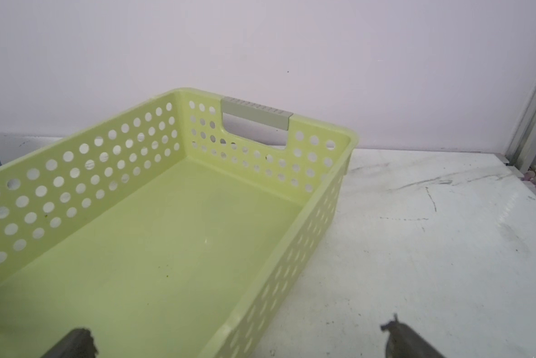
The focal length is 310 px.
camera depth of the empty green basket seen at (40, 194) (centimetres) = 25.5
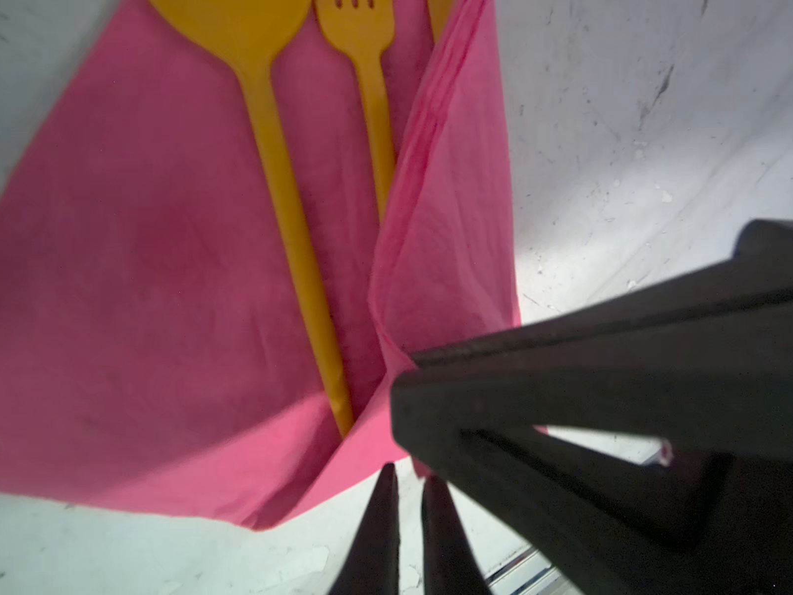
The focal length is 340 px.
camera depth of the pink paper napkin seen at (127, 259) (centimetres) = 8.8
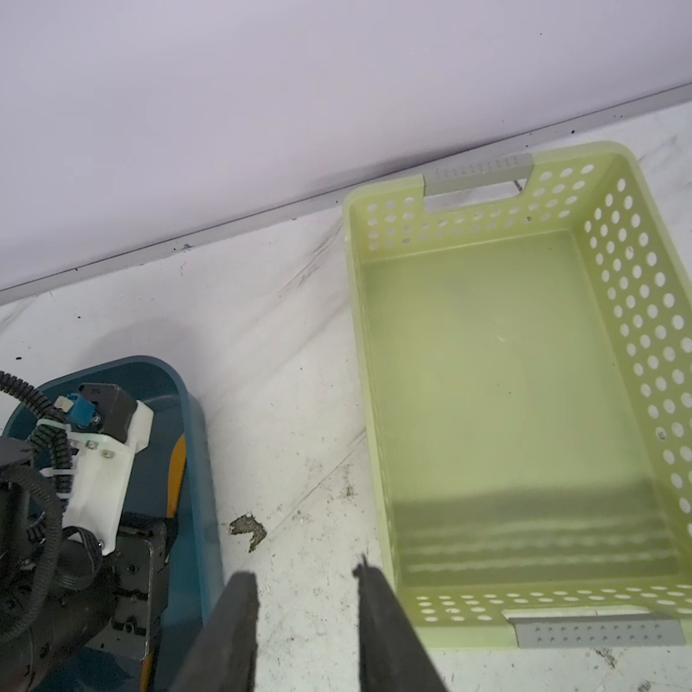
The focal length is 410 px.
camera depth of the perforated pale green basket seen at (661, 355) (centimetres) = 28.0
